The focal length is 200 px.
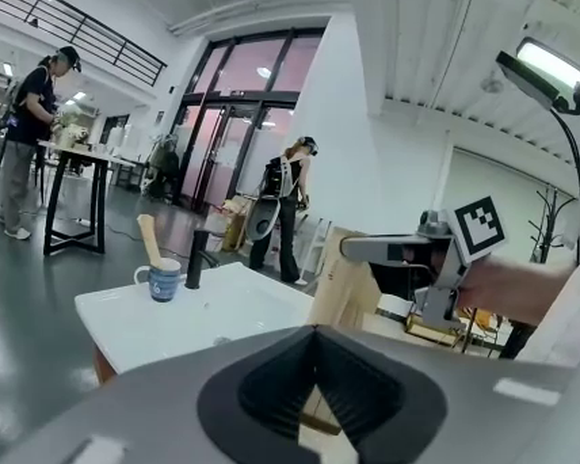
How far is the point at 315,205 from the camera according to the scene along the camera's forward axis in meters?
2.859

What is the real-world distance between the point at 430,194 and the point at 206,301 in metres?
2.736

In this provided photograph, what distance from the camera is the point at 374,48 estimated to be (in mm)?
1354

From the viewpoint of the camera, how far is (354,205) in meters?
2.656

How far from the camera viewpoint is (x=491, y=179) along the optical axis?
1932 millimetres

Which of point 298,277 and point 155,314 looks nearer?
point 155,314

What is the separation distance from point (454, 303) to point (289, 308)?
0.537 metres

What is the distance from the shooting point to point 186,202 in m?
4.287

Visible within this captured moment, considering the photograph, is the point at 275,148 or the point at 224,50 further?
the point at 224,50

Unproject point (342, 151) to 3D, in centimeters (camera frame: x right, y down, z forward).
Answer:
(72.0, -114.5, 270.2)

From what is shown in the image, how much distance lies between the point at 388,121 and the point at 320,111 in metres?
1.017

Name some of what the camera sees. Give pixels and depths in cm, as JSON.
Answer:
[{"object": "cup", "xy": [164, 281], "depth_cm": 44.9}]

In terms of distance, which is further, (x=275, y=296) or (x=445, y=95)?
(x=445, y=95)

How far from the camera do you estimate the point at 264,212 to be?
1986 millimetres

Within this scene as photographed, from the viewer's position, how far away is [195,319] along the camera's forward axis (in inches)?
18.03

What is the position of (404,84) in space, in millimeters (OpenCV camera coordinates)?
(1337, -1793, 1908)

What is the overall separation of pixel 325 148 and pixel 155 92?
522.2cm

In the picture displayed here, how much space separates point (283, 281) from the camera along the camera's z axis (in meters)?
2.179
